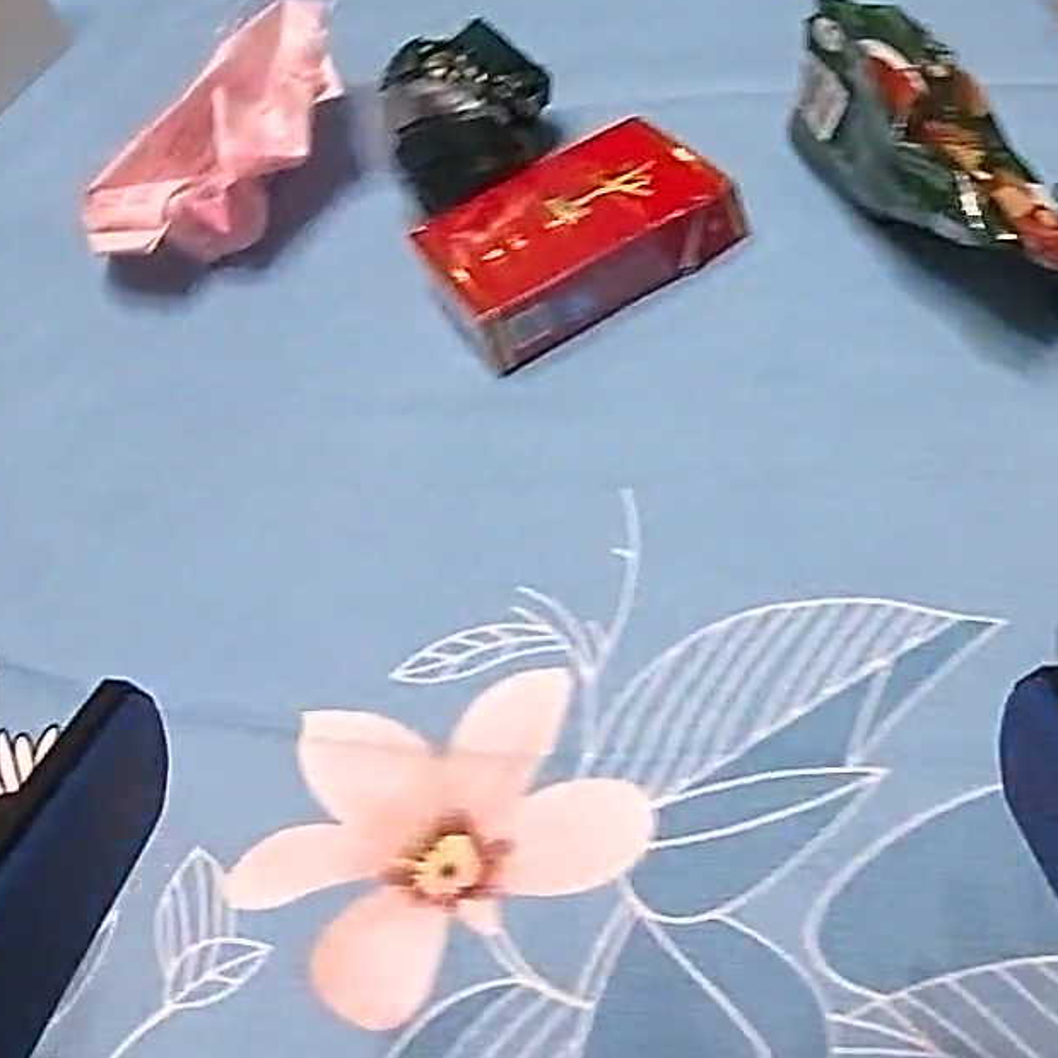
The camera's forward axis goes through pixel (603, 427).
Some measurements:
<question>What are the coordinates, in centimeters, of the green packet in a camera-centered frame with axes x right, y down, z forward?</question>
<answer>[8.4, -7.4, 27.7]</answer>
